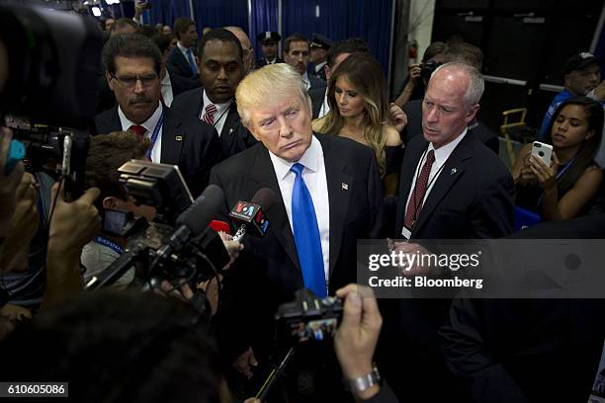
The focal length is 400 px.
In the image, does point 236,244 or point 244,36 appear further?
point 244,36

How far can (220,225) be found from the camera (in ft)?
4.91

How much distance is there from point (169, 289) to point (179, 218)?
0.54 ft

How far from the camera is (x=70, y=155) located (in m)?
1.12

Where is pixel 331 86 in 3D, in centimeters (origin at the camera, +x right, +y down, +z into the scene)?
(20, -79, 275)

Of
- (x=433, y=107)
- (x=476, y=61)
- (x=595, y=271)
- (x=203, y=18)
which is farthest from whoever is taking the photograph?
(x=203, y=18)

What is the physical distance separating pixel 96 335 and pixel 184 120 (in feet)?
6.53

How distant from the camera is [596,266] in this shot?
3.90ft

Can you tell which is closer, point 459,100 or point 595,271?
point 595,271

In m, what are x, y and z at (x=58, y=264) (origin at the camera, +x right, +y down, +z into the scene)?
(-0.67, 0.17, 1.09)

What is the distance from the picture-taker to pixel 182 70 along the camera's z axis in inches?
210

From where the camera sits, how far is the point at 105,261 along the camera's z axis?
4.30ft

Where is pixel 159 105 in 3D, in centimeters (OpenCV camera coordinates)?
(-85, -57, 237)

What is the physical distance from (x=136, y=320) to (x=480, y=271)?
126 centimetres

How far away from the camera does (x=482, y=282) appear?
1.30 m

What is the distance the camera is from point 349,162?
187cm

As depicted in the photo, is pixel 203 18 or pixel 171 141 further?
pixel 203 18

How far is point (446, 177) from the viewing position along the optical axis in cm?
194

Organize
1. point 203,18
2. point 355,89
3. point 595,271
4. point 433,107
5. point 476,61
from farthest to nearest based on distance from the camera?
1. point 203,18
2. point 476,61
3. point 355,89
4. point 433,107
5. point 595,271

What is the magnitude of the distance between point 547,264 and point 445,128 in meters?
0.99

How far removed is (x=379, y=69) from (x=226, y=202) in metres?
1.44

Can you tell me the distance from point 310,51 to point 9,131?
4.80 m

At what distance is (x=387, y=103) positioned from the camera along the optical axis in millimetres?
2686
